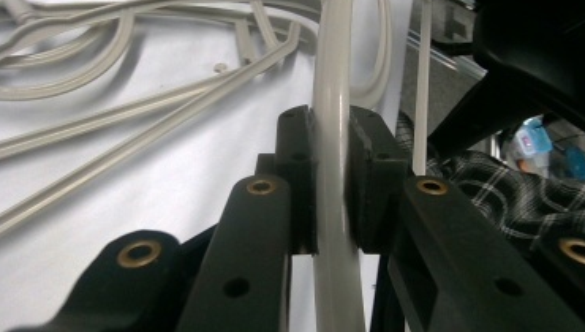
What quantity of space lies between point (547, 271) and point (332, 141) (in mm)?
60

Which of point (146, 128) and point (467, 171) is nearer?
point (146, 128)

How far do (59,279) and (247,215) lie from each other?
0.656 feet

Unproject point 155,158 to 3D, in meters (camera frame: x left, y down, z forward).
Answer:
(0.099, -0.005, 0.253)

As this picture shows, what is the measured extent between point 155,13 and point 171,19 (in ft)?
0.048

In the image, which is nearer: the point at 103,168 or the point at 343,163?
the point at 343,163

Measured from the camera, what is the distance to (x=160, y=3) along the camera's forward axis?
10.53 inches

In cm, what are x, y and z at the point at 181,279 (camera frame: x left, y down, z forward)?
(2.1, 2.1, 6.5)

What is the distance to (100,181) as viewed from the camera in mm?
235

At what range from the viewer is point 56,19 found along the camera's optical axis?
24.1cm

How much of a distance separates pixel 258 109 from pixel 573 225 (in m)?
0.356

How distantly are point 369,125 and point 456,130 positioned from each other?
0.452 metres

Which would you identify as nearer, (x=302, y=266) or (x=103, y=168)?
(x=103, y=168)

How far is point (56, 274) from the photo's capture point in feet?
0.692

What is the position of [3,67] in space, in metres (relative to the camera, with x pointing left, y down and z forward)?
(0.186, -0.064, 0.227)

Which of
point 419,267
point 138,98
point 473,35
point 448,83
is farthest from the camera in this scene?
point 448,83

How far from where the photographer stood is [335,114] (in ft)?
0.344

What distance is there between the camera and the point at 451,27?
1.421 metres

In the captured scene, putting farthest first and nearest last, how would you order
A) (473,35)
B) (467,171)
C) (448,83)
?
(448,83) > (467,171) > (473,35)

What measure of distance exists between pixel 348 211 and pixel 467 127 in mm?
461

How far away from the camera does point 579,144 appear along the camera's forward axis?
1.486 metres

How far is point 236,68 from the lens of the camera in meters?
0.299

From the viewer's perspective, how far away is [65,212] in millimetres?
223
